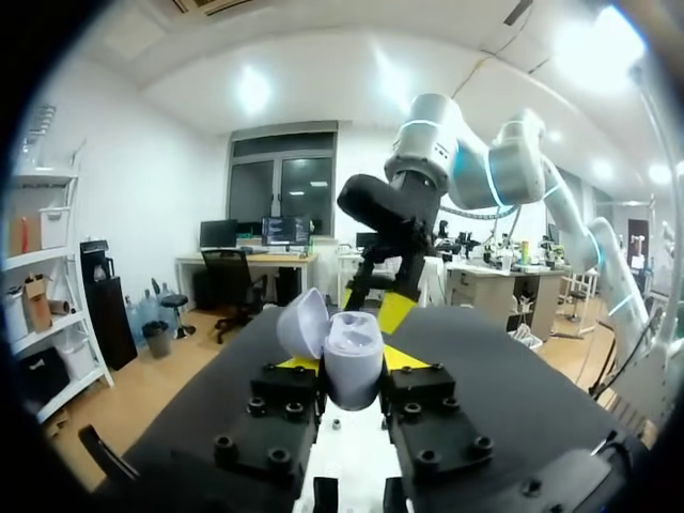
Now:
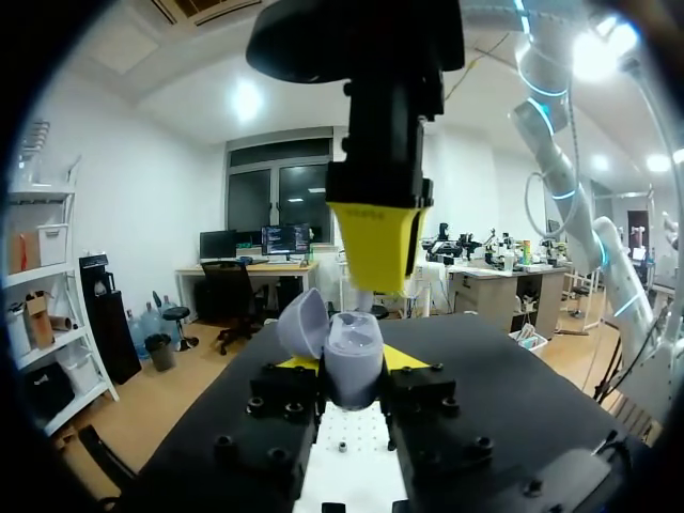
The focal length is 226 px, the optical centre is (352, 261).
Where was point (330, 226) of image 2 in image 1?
[331, 219]
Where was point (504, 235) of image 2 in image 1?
[504, 236]
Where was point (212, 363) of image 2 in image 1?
[208, 351]
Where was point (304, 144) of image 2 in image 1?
[308, 137]
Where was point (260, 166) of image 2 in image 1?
[263, 157]
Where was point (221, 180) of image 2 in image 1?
[224, 170]
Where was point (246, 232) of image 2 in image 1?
[247, 222]
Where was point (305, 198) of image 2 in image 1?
[306, 191]
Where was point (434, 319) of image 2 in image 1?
[430, 310]
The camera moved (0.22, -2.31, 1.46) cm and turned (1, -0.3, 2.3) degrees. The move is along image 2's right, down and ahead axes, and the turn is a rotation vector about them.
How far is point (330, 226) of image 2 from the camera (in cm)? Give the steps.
In image 1: (331, 219)
Lens distortion: small
Without the rotation = (331, 219) rotated by (-1, 0.3, -2.3) degrees = (331, 224)
Disparity in y = 224 − 226 = -2 px, too small to triangulate
Estimated depth ≈ 291.6 cm
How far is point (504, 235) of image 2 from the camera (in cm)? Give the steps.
In image 1: (504, 236)
Lens distortion: too large to triangulate
Estimated depth ≈ 204.3 cm
